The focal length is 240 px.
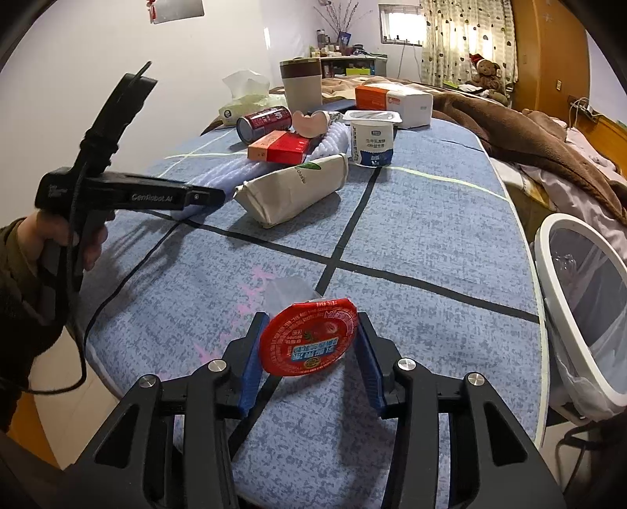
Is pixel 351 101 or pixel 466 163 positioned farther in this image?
pixel 351 101

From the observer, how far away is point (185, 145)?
0.432 m

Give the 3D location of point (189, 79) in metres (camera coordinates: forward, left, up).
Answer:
(1.034, 0.724, 1.108)

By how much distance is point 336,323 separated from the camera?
0.097m

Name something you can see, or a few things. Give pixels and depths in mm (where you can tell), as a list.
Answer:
- round red lid (310, 341): 96 mm
- clear liner (567, 271)

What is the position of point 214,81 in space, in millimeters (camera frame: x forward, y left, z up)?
(1200, 618, 1197)

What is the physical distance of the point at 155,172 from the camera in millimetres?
345

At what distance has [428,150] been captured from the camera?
27.7 cm

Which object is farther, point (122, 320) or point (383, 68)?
point (383, 68)

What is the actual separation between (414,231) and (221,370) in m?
0.163

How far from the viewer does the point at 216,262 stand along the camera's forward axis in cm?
17.3

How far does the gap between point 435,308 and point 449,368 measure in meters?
0.038

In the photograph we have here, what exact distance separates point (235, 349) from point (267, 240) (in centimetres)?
10.8

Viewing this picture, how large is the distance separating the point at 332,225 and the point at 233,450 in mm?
166

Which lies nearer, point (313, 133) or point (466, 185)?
point (466, 185)

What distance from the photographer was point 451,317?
0.121m

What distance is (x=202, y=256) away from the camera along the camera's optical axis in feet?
0.588

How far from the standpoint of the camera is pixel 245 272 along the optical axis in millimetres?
163
